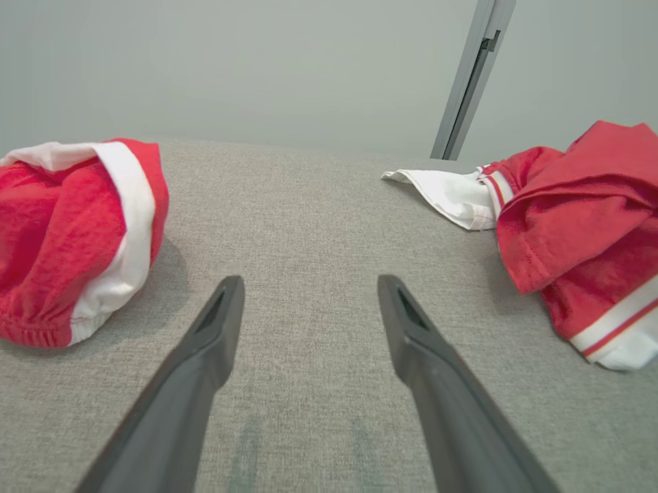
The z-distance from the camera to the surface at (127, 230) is one hundred forty-four millimetres.
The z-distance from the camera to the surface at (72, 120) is six hundred twenty-two millimetres.
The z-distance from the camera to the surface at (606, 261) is one hundred ninety-six millimetres.
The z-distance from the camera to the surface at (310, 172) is three hundred forty-three millimetres.
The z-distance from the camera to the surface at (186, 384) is sixty-eight millimetres.
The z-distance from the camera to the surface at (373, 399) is one hundred sixty-four millimetres.
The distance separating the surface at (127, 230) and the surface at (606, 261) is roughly two hundred fifty-three millimetres.
